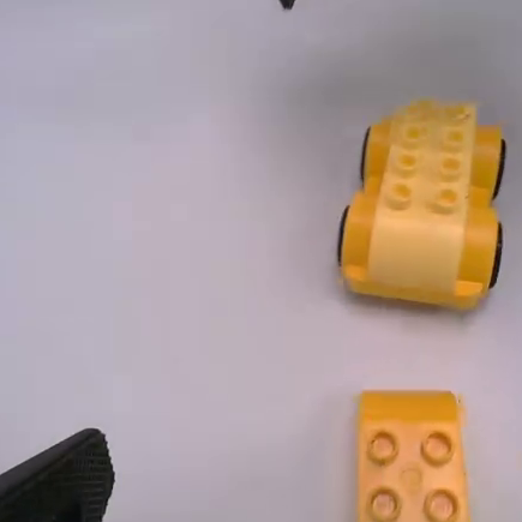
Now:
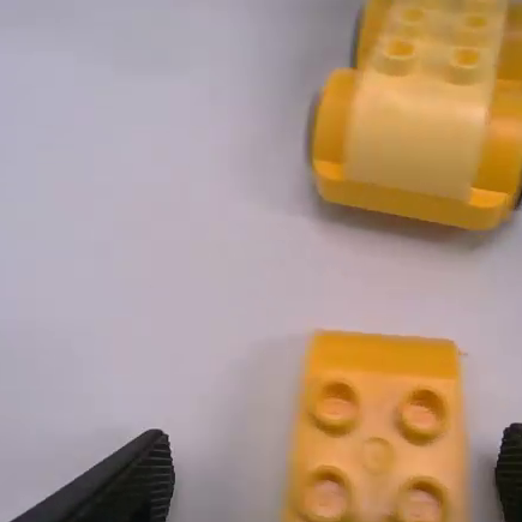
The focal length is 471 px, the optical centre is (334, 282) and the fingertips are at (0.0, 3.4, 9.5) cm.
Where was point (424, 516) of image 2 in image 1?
[444, 512]
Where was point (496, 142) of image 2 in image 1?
[471, 246]
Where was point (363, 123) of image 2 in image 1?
[378, 244]
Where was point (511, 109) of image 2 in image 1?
[481, 221]
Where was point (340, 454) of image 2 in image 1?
[389, 477]
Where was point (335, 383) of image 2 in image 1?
[379, 431]
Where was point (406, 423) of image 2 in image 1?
[427, 453]
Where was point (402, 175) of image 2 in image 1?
[408, 277]
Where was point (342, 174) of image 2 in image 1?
[365, 277]
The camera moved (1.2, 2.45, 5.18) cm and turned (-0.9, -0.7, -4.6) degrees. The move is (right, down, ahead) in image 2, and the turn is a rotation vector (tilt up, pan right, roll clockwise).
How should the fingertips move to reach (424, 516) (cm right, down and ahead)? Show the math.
Match in image 1: (444, 512)
Lens distortion: small
Corrected for the turn = (444, 512) rotated by (0.9, 0.7, 4.6) degrees = (431, 512)
Shift in x = 431 - 424 = 7 px, too small to triangulate
Depth by eye ~ 8.0 cm
Right of the camera = (x - centre x) * depth / focal length = (424 - 334) * 8.0 / 471 = 1.5 cm
Down from the camera = (y - centre y) * depth / focal length = (516 - 282) * 8.0 / 471 = 4.0 cm
From the fingertips = (right, down, depth) - fingertips = (1.5, 4.0, 8.0) - (0.0, 3.4, 9.5) = (1.5, 0.6, -1.5) cm
Between the fingers? yes
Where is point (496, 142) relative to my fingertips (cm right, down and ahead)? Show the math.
Match in image 1: (471, 246)
Lens distortion: small
Corrected for the turn = (471, 246) rotated by (0.9, 0.7, 4.6) degrees = (480, 250)
Shift in y = 250 - 142 = 108 px
Pixels from centre = 250 - 282 = -32 px
Depth = (focal length * move down - pixels from centre * move ahead) / shift = (471 * 2.45 - (-32) * 5.18) / 108 = (1153.95 - (-165.76)) / 108 = 1319.71 / 108 = 12.2 cm
Right of the camera = (x - centre x) * depth / focal length = (496 - 334) * 12.2 / 471 = 4.2 cm
Down from the camera = (y - centre y) * depth / focal length = (142 - 282) * 12.2 / 471 = -3.6 cm
From the fingertips = (right, down, depth) - fingertips = (4.2, -3.6, 12.2) - (0.0, 3.4, 9.5) = (4.2, -7.0, 2.7) cm
Between the fingers? no
